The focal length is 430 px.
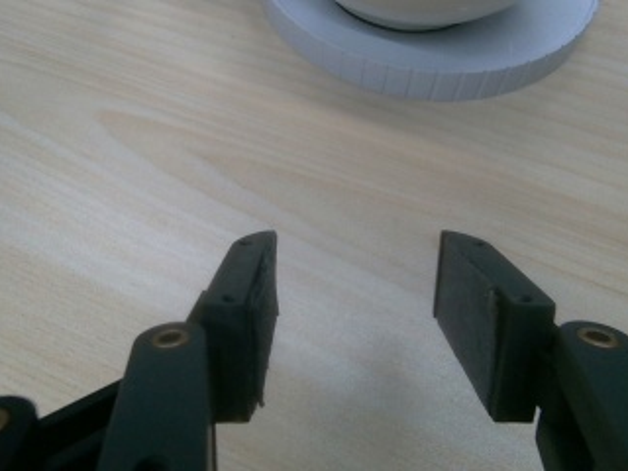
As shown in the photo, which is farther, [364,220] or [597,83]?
[597,83]

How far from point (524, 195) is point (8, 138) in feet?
0.673

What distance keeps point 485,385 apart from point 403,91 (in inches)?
5.38

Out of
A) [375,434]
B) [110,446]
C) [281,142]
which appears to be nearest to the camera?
[110,446]

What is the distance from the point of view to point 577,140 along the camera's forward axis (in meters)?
0.174

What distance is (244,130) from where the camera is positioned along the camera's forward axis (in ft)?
0.571

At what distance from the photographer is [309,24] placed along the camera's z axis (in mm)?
182

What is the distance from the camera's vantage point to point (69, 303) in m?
0.142

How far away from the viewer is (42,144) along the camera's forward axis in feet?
0.558

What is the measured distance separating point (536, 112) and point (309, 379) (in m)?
0.145

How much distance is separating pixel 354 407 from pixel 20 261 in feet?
0.404

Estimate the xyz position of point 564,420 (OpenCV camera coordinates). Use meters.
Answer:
(0.038, 0.028, 0.065)

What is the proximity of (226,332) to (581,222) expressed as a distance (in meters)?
0.145

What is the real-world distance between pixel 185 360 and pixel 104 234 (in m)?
0.108

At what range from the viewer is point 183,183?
16.3cm

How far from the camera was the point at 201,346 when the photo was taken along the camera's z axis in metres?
0.065

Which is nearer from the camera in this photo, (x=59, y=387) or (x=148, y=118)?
(x=59, y=387)

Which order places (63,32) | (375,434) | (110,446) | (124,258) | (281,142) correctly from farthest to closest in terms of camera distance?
(63,32) > (281,142) > (124,258) > (375,434) > (110,446)

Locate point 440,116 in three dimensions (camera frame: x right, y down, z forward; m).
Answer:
(0.053, -0.050, 0.178)

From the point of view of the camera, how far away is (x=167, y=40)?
197 mm

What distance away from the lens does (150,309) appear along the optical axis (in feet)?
0.464

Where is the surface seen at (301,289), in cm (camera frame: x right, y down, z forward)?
(-0.4, 1.8, 14.5)

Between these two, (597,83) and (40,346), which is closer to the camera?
(40,346)
